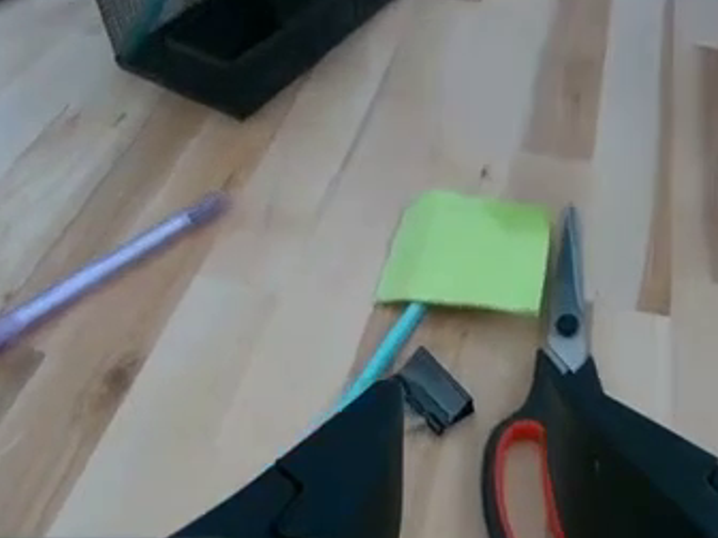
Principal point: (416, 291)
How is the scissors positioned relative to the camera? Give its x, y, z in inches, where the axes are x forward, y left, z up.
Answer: [11.8, -2.5, -1.1]
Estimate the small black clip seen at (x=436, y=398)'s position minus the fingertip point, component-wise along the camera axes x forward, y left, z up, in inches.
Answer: [6.8, 0.1, -1.0]
